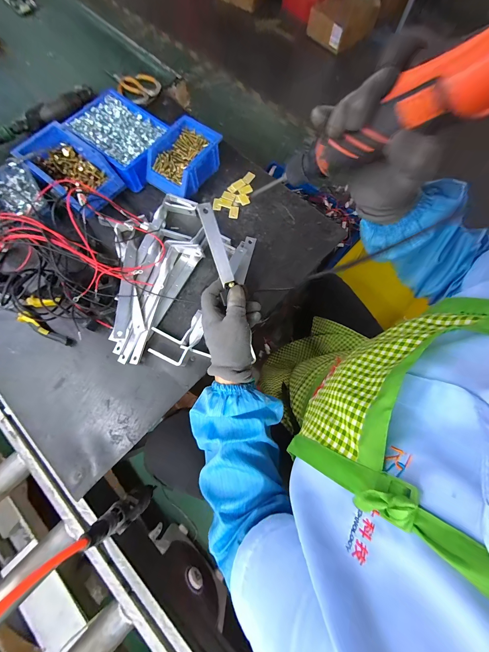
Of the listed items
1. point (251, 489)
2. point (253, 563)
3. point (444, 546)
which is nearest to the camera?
point (444, 546)

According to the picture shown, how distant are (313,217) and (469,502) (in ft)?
1.708

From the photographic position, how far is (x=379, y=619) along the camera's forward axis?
0.135 meters

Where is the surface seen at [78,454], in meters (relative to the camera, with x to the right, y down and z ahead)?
(-0.278, 0.214, 0.399)

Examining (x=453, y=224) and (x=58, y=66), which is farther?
(x=58, y=66)

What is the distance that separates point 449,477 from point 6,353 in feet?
2.111

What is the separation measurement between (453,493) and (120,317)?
478mm

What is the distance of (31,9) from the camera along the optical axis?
28.43 inches

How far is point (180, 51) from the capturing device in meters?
1.894

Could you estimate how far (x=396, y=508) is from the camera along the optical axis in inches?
5.77

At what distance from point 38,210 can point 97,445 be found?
0.464 metres

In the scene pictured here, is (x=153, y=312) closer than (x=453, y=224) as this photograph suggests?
No

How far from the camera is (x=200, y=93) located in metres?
1.860

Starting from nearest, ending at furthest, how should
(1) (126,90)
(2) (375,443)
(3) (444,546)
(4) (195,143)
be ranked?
(3) (444,546) → (2) (375,443) → (4) (195,143) → (1) (126,90)

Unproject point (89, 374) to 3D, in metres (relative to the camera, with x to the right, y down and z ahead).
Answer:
(-0.281, 0.088, 0.434)

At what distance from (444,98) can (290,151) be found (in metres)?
1.806

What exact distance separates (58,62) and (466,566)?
1.206 meters

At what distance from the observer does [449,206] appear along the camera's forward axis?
27.3 centimetres

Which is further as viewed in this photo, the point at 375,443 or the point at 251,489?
the point at 251,489

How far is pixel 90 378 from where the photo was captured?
1.418ft

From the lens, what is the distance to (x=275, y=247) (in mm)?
517

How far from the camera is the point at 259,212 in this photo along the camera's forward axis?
0.534 m

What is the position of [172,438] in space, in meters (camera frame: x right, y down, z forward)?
(-0.373, 0.585, 1.245)
